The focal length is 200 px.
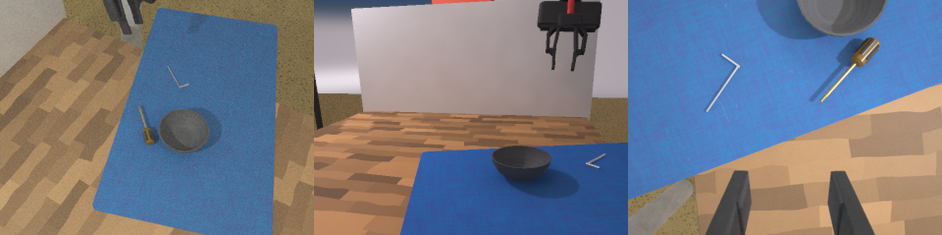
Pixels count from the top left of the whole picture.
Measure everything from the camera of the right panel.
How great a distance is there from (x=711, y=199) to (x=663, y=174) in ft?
0.26

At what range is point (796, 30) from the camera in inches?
11.33

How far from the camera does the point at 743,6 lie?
28.3 cm

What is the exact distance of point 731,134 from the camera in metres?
0.29

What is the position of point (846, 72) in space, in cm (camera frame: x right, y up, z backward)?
(8.6, 6.3, -28.0)

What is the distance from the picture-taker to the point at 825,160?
301mm

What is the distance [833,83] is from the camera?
0.965ft

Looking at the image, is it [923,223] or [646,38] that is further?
[923,223]

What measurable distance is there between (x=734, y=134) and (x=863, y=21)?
0.24m

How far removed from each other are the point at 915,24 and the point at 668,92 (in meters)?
0.37

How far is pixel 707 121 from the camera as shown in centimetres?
28.9

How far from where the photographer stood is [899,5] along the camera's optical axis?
293mm

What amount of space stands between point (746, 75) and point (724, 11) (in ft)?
0.31

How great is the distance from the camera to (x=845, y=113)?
297 mm

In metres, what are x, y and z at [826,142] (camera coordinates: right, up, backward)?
(0.062, -0.037, -0.300)

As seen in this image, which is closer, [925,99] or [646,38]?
[646,38]
